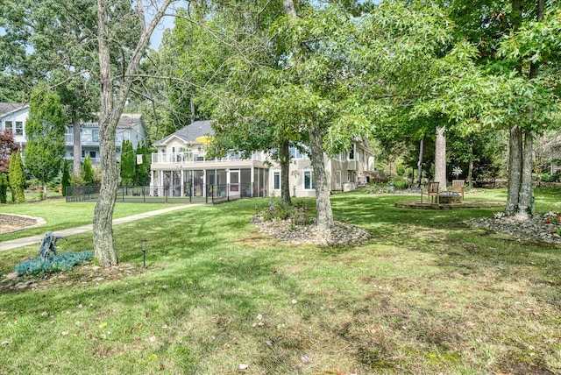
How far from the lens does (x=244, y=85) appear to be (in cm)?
852

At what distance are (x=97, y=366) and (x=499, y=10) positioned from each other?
12.2m

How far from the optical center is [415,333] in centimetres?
343

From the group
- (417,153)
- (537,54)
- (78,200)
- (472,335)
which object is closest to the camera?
(472,335)

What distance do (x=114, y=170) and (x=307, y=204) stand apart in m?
12.3

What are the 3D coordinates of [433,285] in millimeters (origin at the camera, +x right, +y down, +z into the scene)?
(2378, 1520, 4844)

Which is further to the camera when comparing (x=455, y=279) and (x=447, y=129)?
(x=447, y=129)

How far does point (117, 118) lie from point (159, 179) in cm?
2591

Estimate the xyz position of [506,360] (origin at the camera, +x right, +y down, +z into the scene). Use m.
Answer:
(2.11, 1.62, 2.91)

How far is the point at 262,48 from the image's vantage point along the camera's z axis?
7680 millimetres

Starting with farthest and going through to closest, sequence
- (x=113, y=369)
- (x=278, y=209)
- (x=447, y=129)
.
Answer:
(x=278, y=209) > (x=447, y=129) > (x=113, y=369)

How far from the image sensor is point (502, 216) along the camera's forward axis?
995 centimetres

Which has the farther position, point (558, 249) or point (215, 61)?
point (215, 61)

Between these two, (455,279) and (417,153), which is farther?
(417,153)

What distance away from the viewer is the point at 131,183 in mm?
31953

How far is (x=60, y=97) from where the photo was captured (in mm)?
25969

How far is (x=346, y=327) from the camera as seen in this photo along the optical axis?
358 cm

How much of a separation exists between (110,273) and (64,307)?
1440 mm

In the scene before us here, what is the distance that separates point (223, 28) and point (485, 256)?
28.1ft

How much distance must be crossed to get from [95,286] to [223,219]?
7.60 metres

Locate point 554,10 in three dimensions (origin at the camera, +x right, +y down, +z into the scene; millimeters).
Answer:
(6165, -3995, 7012)

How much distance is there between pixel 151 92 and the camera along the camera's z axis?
710 cm

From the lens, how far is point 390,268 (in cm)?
573
